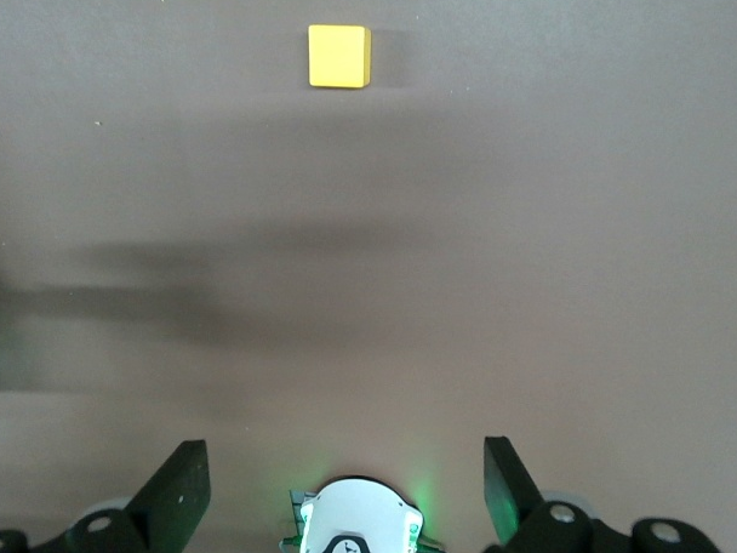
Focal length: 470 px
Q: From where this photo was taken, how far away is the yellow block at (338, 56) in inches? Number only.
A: 16.5
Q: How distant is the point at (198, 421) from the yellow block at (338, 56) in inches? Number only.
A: 21.3
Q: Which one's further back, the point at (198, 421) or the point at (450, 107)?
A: point at (198, 421)
